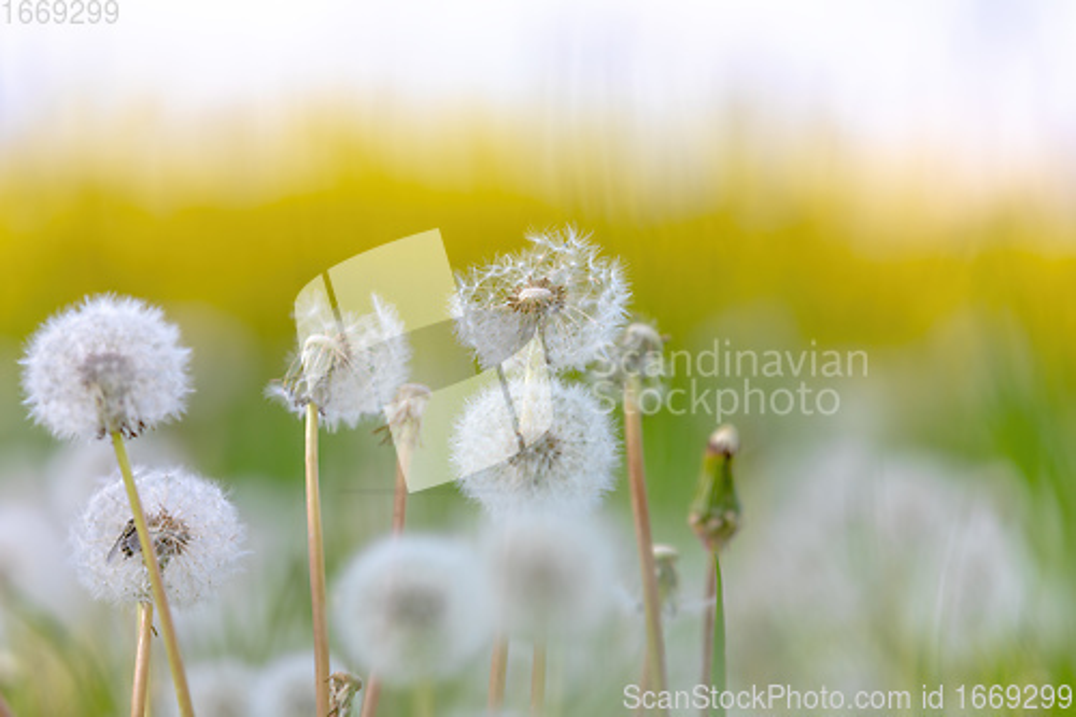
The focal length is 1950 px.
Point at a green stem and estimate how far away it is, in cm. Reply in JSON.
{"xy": [642, 537], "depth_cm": 47.5}
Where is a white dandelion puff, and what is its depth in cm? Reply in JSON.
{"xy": [543, 302], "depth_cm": 52.3}
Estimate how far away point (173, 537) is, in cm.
50.9
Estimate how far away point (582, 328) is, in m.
0.529
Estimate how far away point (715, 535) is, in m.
0.530
